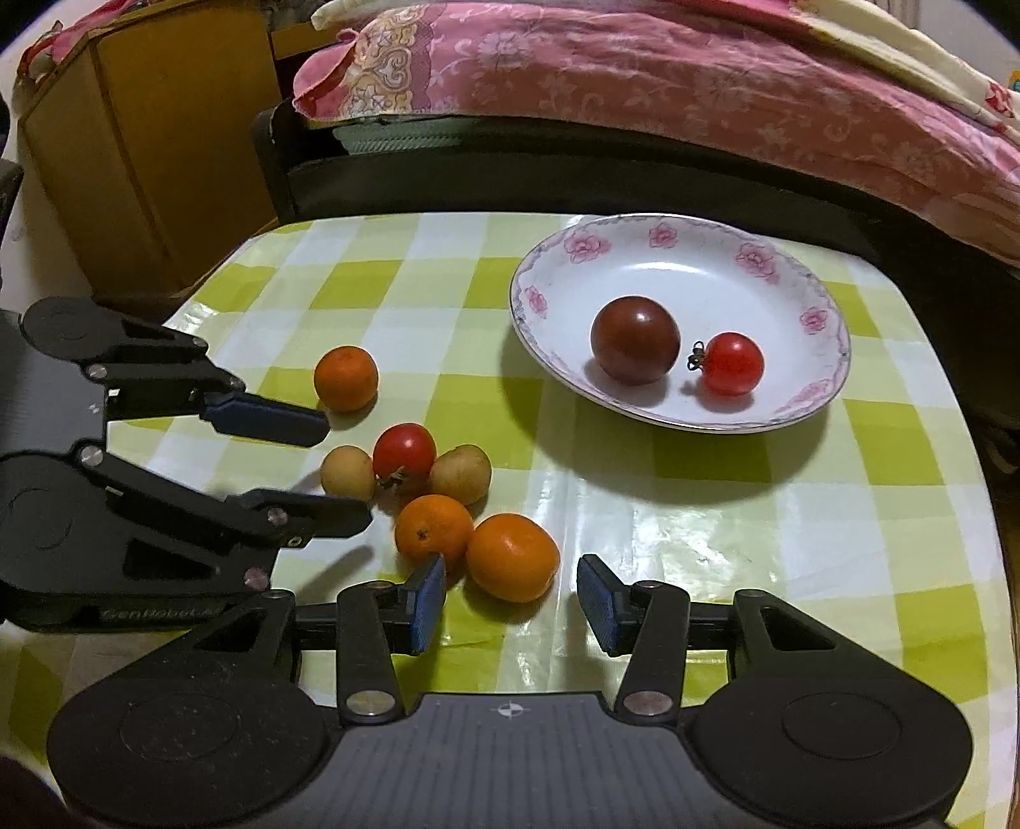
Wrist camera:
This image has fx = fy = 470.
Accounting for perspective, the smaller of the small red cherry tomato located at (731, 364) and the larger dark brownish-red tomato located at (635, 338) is the small red cherry tomato.
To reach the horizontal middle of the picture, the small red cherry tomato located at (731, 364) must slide left.
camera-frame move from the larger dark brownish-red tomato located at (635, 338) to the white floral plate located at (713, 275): 7.2 centimeters to the right, 6.1 centimeters up and 6.7 centimeters forward
